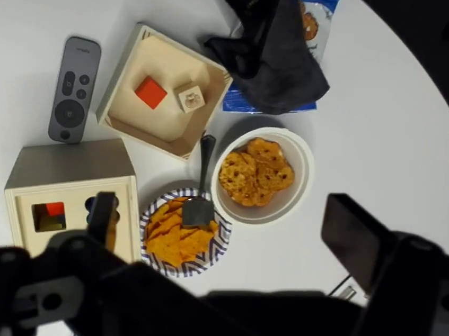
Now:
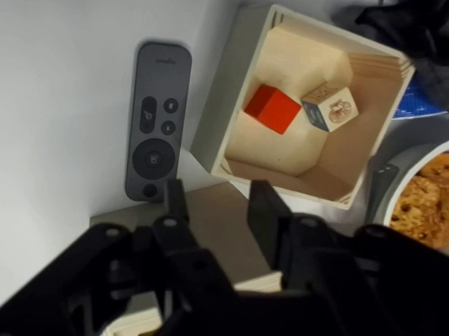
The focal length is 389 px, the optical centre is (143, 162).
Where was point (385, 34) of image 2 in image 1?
[217, 55]
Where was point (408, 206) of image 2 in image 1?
[237, 172]
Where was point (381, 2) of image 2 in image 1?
[230, 35]
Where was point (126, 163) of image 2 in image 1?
[51, 113]
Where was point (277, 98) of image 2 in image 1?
[151, 85]
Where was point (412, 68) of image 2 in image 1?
[231, 78]
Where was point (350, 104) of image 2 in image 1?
[199, 97]
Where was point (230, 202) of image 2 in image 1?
[114, 148]
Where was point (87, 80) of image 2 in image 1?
[30, 54]
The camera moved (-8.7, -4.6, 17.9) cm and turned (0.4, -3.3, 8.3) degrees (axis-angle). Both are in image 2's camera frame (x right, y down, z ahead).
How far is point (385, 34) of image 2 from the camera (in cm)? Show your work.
Match in image 1: (217, 55)
Lens distortion: small
Without the rotation = (217, 55) rotated by (-0.4, 3.3, -8.3) degrees = (224, 45)
Disparity in x = 224 - 385 = -161 px
Pixels from centre = 224 - 143 = 81 px
Depth = (focal length × move right - pixels from centre × move ahead) / disparity = (389 × (-8.7) - 81 × 17.9) / (-161) = (-3384.3 - 1449.9) / (-161) = -4834.2 / (-161) = 30.0 cm
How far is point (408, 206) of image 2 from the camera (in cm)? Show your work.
Match in image 1: (237, 172)
Lens distortion: small
Without the rotation = (237, 172) rotated by (-0.4, 3.3, -8.3) degrees = (262, 159)
Disparity in x = 262 - 408 = -146 px
Pixels from centre = 262 - 143 = 119 px
Depth = (focal length × move right - pixels from centre × move ahead) / disparity = (389 × (-8.7) - 119 × 17.9) / (-146) = (-3384.3 - 2130.1) / (-146) = -5514.4 / (-146) = 37.8 cm
